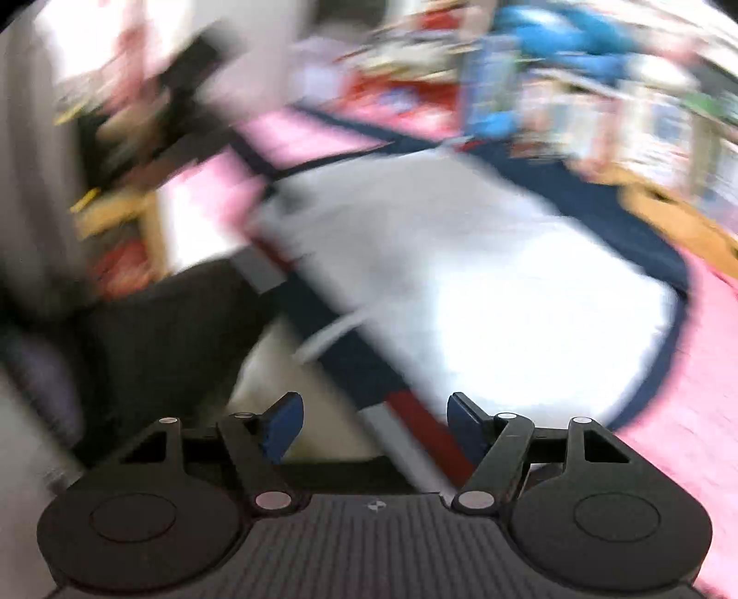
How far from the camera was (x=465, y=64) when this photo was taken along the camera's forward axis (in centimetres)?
61.0

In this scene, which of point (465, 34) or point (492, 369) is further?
point (465, 34)

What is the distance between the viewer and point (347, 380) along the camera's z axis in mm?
214

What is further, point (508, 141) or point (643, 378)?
point (508, 141)

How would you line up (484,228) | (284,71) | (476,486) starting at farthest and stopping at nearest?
(284,71) → (484,228) → (476,486)

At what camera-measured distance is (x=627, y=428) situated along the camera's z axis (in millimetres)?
150

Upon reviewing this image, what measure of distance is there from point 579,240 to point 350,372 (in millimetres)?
254

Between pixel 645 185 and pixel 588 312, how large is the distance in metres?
0.53

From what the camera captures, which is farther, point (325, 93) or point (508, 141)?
point (325, 93)

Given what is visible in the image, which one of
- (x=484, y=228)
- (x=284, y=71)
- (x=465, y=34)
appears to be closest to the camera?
(x=484, y=228)

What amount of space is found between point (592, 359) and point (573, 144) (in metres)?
0.64

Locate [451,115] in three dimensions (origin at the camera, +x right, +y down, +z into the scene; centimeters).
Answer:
(17.5, -47.4, 69.2)

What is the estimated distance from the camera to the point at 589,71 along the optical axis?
47.3cm

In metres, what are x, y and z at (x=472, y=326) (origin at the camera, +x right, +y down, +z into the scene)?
(0.056, 0.004, 0.197)

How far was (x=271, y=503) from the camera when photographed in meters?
0.05

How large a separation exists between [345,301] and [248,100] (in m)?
0.76

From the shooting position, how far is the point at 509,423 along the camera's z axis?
0.09 m

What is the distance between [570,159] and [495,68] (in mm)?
261

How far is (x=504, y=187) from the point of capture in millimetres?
369

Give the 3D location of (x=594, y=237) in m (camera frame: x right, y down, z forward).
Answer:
(0.232, -0.088, 0.308)

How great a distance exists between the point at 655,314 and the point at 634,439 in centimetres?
13.1

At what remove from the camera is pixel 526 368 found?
0.582 feet

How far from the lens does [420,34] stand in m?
0.61
